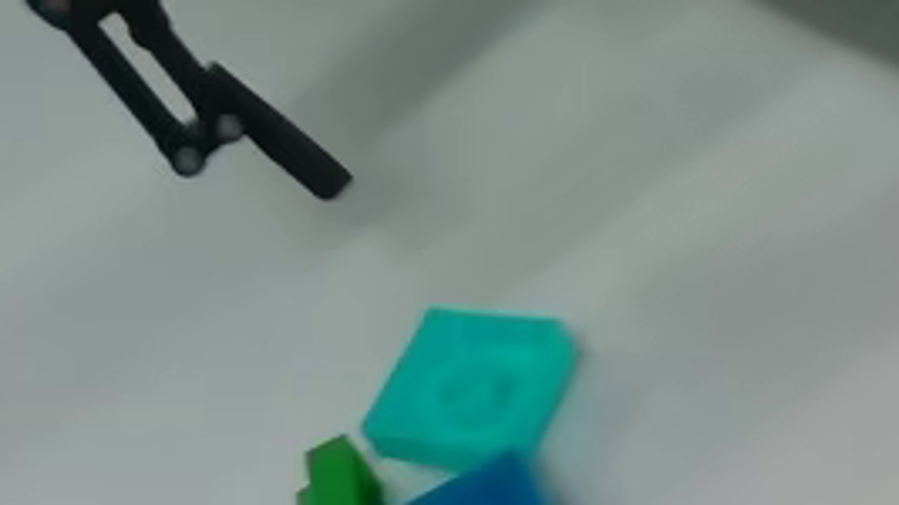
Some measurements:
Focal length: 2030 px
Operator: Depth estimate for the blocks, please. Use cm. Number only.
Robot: 39.6
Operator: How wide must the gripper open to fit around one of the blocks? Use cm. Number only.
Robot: 3.5
